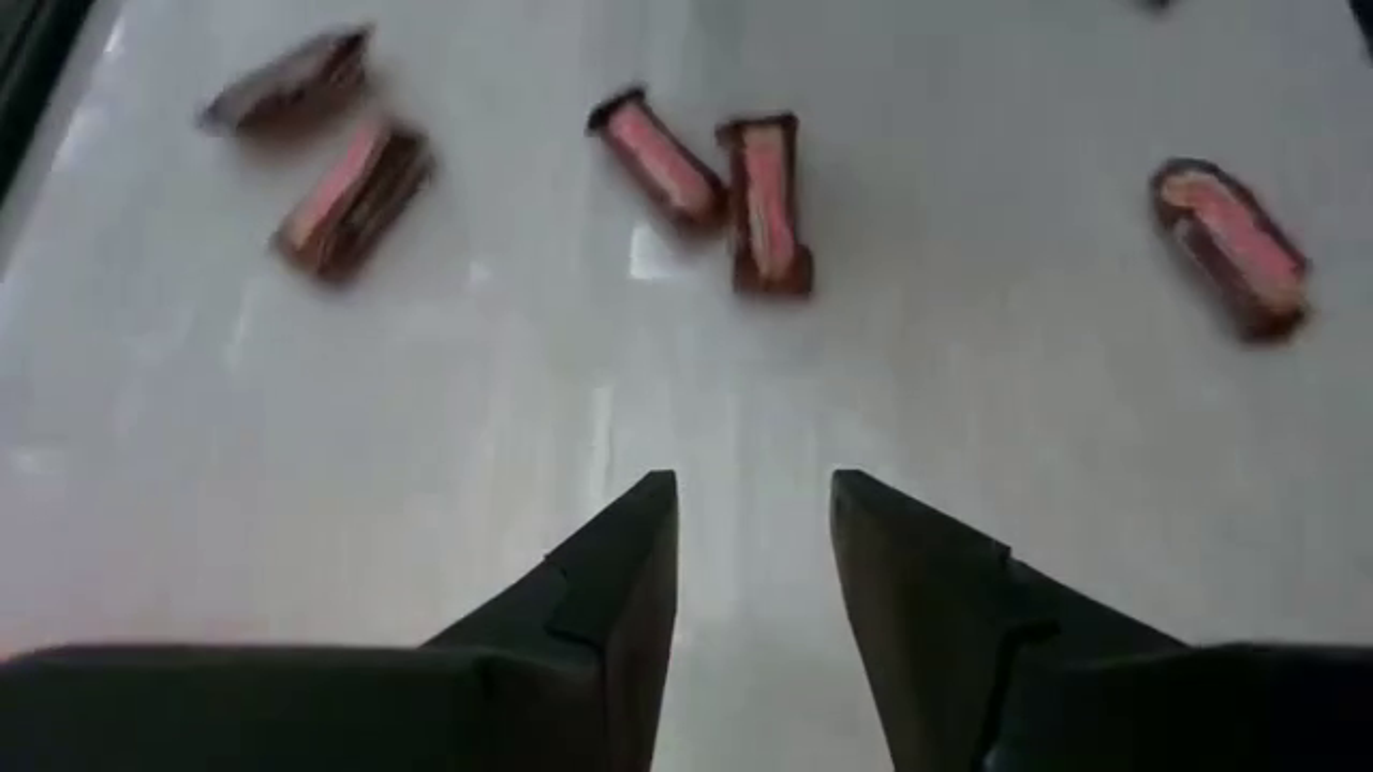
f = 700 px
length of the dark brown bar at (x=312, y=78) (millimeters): 84
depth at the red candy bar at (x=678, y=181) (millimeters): 335
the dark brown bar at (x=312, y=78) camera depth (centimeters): 35.6
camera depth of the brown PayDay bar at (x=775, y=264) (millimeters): 318
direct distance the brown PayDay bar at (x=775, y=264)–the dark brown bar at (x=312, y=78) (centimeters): 25.9
